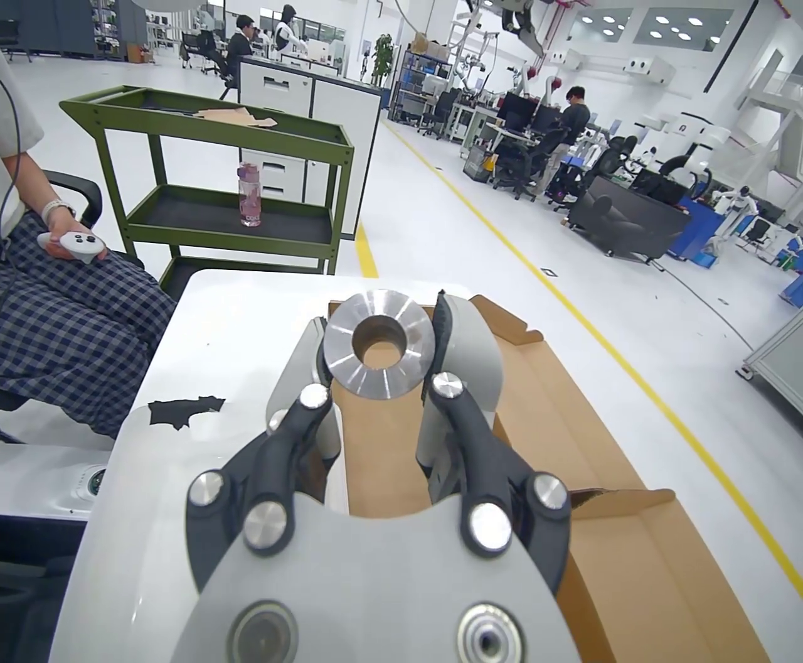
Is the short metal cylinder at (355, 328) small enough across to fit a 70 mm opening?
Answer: Yes
